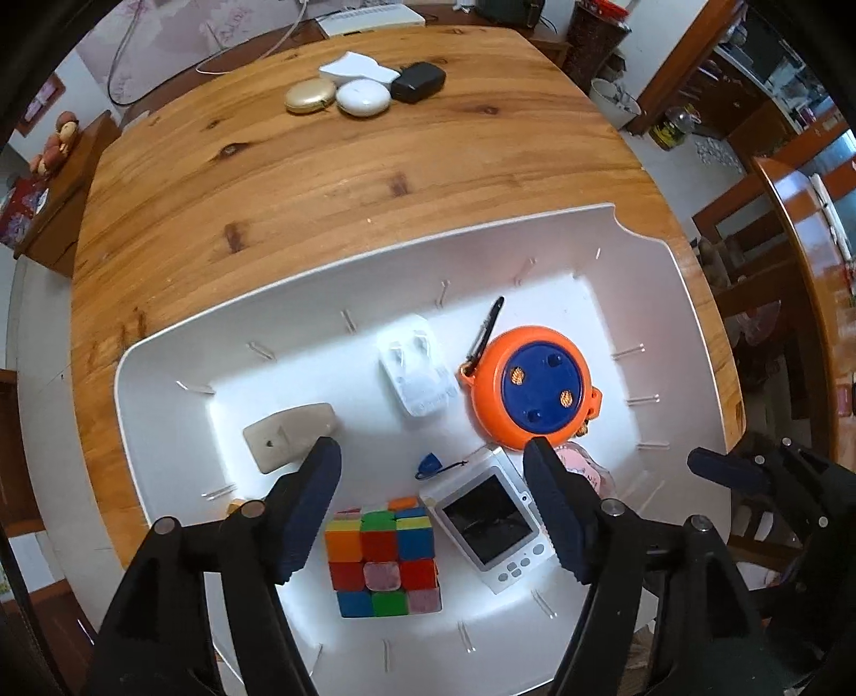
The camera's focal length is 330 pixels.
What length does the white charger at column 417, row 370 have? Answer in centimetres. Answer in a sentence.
Lengthwise, the white charger at column 417, row 370 comes in at around 6.2 cm.
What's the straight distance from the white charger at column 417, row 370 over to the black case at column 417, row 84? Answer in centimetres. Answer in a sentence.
The real-world distance between the white charger at column 417, row 370 and the black case at column 417, row 84 is approximately 26.6 cm.
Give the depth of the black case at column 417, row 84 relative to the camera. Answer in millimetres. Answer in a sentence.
The range from the camera to the black case at column 417, row 84 is 230 mm.
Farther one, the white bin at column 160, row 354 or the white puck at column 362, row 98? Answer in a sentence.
Of the white bin at column 160, row 354 and the white puck at column 362, row 98, the more remote from the camera is the white puck.
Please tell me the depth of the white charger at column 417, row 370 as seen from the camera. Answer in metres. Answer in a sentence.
In this image, the depth of the white charger at column 417, row 370 is roughly 0.208 m.
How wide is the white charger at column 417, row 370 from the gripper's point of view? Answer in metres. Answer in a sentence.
Side to side, the width of the white charger at column 417, row 370 is about 0.037 m.
